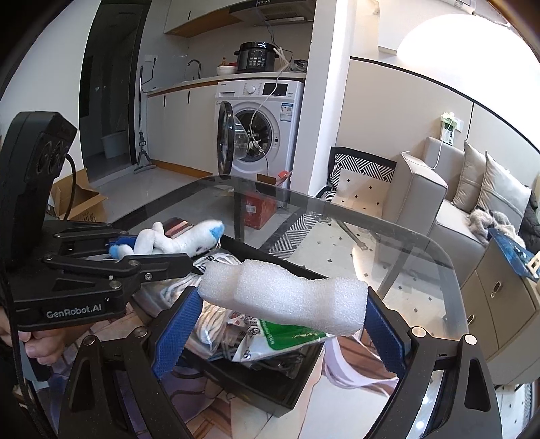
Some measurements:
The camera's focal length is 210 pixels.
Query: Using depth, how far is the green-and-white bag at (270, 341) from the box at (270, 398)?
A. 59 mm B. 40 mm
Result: B
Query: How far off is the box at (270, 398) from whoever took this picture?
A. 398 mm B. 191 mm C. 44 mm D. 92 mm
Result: D
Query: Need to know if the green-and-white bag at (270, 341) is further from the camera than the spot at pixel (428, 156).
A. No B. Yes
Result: A
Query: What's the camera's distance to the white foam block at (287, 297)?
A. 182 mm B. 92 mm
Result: B
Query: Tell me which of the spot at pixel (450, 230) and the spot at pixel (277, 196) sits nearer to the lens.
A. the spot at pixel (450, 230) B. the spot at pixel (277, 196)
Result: B
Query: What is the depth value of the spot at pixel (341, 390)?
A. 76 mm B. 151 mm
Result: B
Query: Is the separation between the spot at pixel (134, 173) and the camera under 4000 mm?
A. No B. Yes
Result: B
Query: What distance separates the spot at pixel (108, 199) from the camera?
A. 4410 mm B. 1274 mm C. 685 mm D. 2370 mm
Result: B
